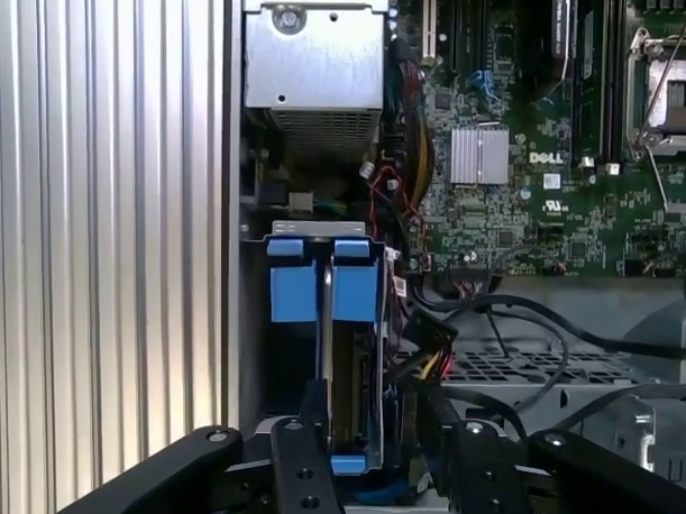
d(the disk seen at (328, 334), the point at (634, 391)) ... 16.9 cm
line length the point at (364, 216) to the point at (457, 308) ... 10.7 cm
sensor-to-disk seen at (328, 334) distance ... 22.0 cm
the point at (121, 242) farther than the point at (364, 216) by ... 5.6 cm
